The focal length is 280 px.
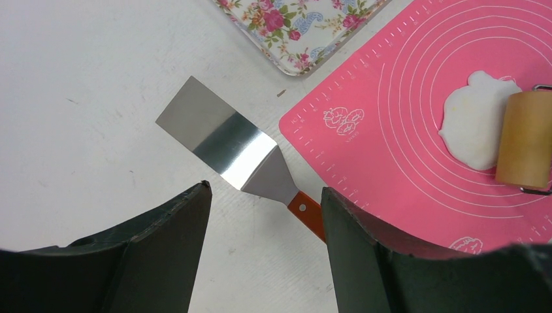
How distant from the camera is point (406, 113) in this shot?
32.3 cm

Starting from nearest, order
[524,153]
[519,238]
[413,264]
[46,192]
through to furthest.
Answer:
1. [413,264]
2. [524,153]
3. [519,238]
4. [46,192]

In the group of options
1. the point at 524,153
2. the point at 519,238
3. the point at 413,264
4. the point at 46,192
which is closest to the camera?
the point at 413,264

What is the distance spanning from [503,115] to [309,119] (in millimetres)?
216

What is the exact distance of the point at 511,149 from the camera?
11.44 inches

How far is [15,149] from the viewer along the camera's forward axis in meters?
0.343

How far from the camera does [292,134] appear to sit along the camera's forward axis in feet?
1.079

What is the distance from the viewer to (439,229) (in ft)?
1.041

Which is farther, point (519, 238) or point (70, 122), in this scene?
point (70, 122)

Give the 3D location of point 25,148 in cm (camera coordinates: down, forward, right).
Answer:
(-1.0, 34.3, -30.9)

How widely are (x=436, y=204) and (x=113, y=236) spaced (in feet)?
1.089

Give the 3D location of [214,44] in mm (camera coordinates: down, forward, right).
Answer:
(-134, 336, -73)

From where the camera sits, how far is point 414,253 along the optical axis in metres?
0.065

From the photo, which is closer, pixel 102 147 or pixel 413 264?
pixel 413 264

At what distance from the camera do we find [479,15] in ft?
1.059

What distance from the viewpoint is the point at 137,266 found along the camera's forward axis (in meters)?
0.074

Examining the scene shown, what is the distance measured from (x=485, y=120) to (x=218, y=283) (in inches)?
14.03

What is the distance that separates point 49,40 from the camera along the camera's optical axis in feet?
1.134

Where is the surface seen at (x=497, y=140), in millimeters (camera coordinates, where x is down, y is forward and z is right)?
(-18, 314, 248)

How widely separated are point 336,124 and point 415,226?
0.481 feet

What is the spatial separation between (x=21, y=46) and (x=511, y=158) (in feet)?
1.900

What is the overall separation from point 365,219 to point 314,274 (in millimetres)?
253

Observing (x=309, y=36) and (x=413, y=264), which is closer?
(x=413, y=264)
